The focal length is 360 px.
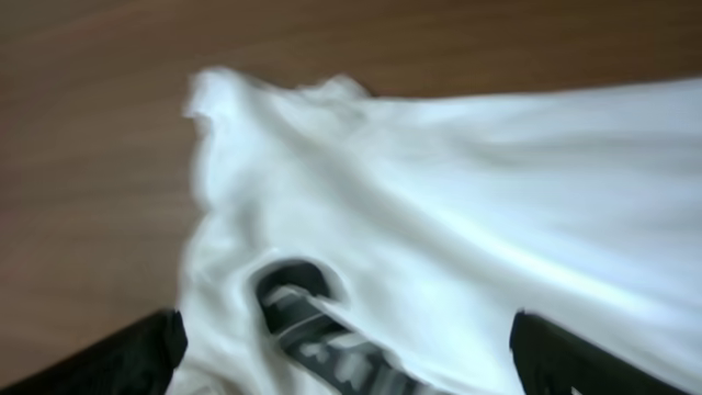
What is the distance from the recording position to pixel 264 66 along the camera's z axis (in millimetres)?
311

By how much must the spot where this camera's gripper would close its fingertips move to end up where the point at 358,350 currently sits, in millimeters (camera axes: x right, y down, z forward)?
(7, 63, 129)

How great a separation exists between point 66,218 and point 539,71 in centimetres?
45.3

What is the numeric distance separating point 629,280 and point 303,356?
0.19m

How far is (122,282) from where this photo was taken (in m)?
0.32

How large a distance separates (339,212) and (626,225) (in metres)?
0.17

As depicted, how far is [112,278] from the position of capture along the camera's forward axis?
1.061 ft

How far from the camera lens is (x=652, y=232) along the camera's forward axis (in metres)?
0.18

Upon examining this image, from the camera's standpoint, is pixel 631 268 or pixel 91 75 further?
pixel 91 75

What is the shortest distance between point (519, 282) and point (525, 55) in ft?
0.47

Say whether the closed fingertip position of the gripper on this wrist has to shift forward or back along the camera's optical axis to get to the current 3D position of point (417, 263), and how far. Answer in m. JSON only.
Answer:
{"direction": "forward", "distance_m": 0.128}

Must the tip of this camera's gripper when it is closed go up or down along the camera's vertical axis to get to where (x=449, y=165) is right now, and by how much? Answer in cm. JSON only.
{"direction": "up", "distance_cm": 5.5}

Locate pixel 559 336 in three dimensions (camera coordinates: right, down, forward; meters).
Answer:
(0.045, 0.030, 0.075)

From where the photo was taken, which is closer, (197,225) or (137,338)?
(137,338)

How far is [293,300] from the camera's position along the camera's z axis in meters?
0.25

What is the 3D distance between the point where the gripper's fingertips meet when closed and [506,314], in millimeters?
140

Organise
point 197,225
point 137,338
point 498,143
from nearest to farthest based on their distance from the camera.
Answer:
point 137,338
point 498,143
point 197,225

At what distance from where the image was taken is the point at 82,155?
0.39 metres

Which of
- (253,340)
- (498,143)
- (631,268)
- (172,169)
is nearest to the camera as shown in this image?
(631,268)

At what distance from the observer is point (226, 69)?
1.079ft

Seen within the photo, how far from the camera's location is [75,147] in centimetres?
39.4

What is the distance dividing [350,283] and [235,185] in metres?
0.13

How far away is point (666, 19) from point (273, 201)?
271mm

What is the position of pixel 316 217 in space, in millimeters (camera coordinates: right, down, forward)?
(-23, 16, 258)

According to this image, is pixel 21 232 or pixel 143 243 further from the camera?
pixel 21 232

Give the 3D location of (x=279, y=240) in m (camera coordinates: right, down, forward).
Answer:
(-0.051, 0.033, 0.265)

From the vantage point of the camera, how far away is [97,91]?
40.2 centimetres
